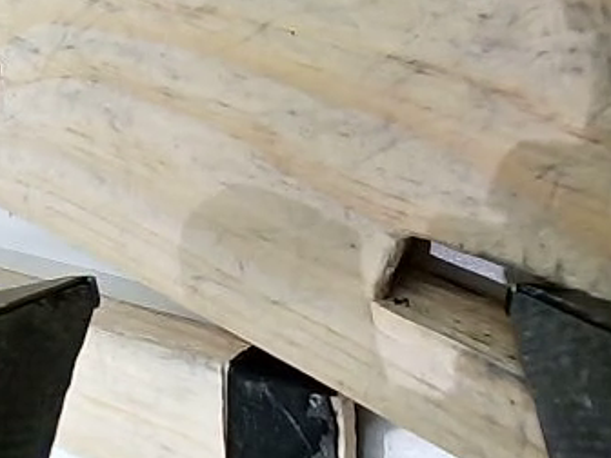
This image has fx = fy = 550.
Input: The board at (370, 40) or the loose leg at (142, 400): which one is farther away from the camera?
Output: loose leg
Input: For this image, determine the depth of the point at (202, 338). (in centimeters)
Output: 12.6
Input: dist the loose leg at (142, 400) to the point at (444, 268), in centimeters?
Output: 7.8
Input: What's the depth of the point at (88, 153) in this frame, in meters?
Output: 0.126
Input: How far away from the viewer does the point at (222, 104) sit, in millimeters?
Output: 111
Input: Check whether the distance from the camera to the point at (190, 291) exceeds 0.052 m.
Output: yes
